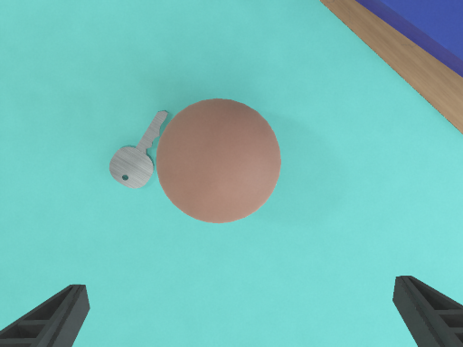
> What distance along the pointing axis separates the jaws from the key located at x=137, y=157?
That'd be 145 millimeters.
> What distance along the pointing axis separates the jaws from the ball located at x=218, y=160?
That'd be 82 millimeters.
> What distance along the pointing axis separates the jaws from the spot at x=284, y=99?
That'd be 146 millimeters.
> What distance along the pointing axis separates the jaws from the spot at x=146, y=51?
That'd be 148 millimeters.
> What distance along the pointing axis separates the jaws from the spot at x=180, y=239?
That'd be 148 millimeters.
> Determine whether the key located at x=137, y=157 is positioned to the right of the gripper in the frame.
nope
